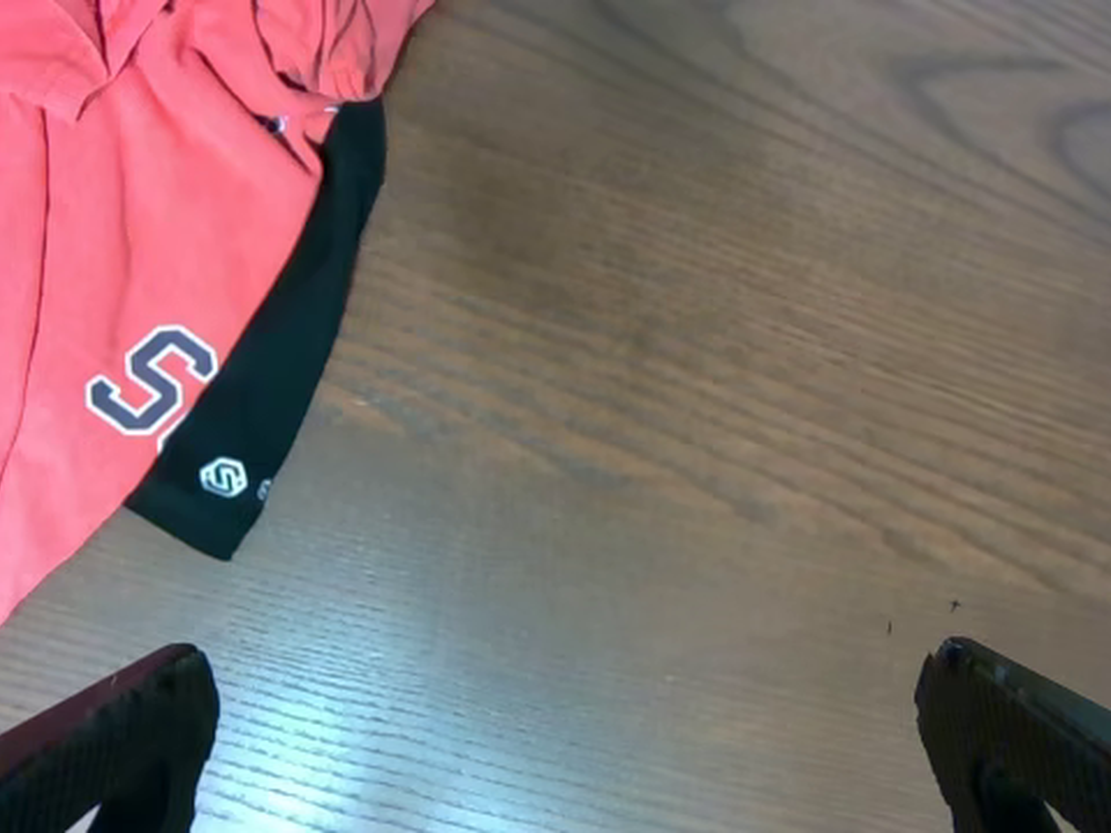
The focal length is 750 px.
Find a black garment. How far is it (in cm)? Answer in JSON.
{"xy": [207, 482], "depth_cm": 32.2}
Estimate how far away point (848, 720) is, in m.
0.37
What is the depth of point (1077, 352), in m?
0.41
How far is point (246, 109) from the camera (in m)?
0.32
